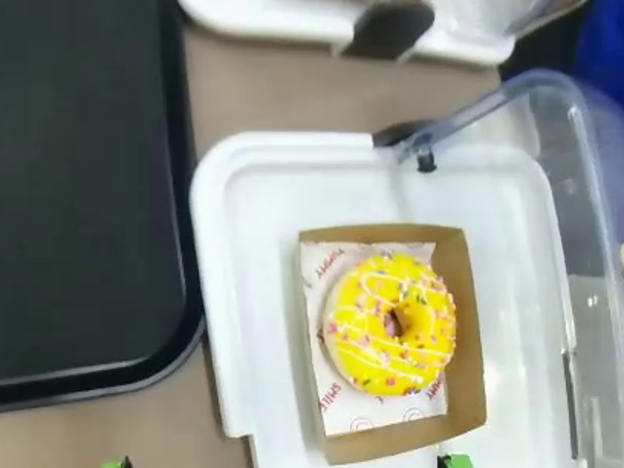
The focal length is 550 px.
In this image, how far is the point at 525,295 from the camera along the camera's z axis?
0.441 metres

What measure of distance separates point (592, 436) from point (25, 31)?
1.782 ft

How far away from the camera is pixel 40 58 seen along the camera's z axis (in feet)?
1.041

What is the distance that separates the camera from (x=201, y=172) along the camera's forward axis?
0.323 metres

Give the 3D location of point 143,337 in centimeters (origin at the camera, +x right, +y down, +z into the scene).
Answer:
(-10.0, 5.9, 31.1)

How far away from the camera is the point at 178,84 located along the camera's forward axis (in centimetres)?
34.5

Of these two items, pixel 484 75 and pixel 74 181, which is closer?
pixel 74 181

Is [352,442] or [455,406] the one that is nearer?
[352,442]

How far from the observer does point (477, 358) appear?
1.210 feet

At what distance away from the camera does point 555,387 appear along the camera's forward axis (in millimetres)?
427

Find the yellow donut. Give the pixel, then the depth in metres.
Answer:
(390, 323), 0.359 metres

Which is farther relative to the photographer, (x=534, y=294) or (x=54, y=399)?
(x=534, y=294)

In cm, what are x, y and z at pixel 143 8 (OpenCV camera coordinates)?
(-11.7, -15.9, 35.3)

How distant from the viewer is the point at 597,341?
0.427 m

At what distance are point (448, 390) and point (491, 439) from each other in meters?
0.069

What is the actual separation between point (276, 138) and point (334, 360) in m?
0.145

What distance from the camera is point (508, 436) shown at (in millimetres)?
407

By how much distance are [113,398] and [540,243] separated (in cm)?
35.9
